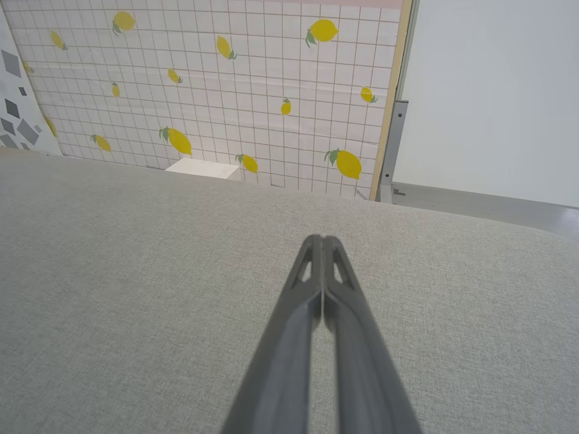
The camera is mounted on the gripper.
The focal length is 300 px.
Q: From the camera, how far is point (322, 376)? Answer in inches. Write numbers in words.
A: nine inches
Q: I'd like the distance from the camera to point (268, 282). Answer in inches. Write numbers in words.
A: twelve inches
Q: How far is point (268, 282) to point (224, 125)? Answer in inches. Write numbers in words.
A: thirty-two inches
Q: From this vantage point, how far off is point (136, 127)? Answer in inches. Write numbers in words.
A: forty-three inches
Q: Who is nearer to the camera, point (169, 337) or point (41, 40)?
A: point (169, 337)
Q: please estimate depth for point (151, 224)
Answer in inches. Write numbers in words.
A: fifteen inches
